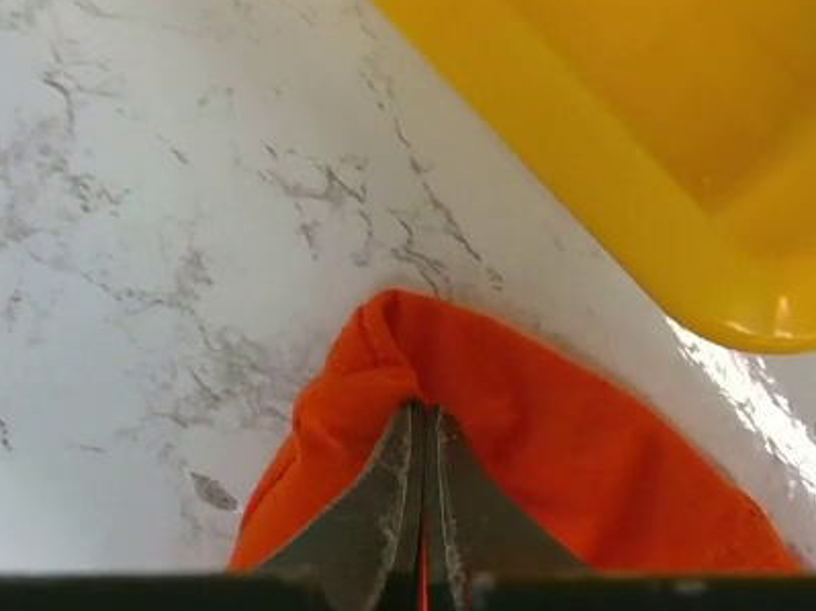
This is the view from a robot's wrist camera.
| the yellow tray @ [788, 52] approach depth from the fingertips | 54 millimetres |
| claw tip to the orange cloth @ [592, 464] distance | 33 millimetres |
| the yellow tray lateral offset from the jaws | 68 millimetres right |
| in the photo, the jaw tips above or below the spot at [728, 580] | above |
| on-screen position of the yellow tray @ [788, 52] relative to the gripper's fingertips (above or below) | above |
